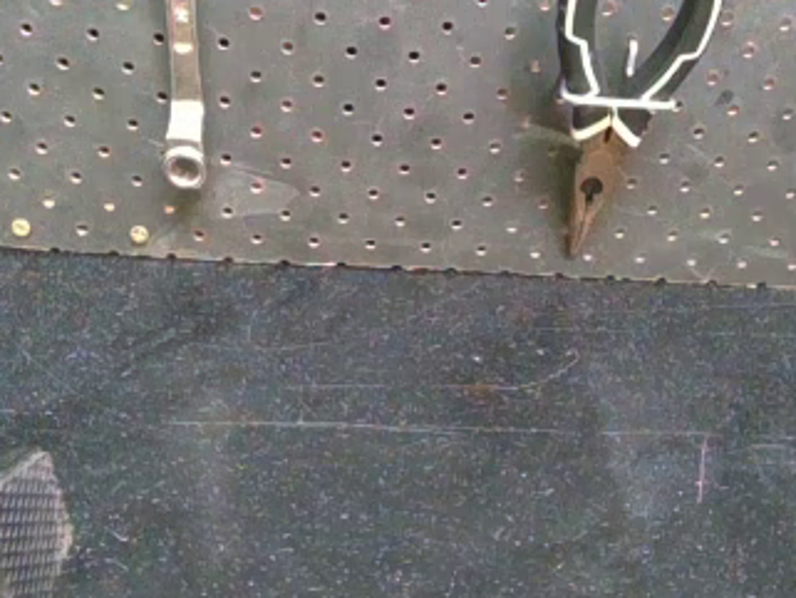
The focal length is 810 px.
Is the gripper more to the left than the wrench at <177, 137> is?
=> no
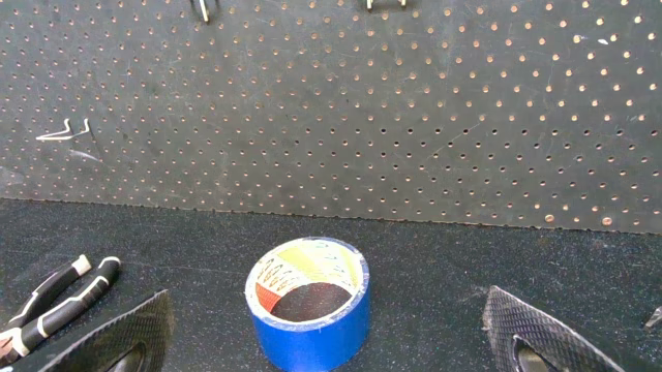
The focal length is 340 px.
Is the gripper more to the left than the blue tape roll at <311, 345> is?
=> no
